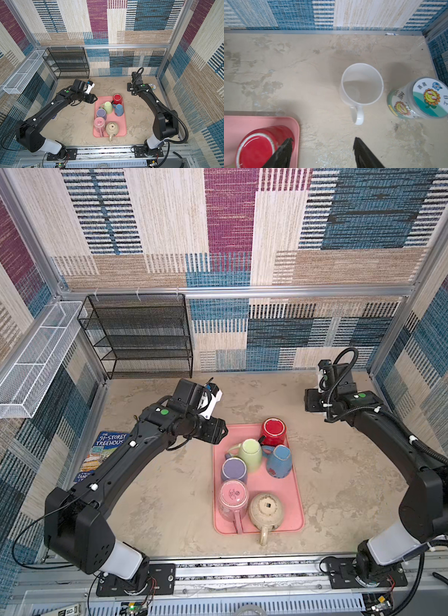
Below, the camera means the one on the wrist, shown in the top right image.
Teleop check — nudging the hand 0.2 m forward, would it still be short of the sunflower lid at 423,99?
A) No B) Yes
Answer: A) No
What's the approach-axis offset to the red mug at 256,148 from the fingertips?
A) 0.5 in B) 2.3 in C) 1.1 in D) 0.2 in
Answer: B) 2.3 in
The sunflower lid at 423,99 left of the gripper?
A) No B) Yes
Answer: A) No
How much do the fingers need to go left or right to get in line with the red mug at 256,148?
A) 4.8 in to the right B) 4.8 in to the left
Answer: B) 4.8 in to the left
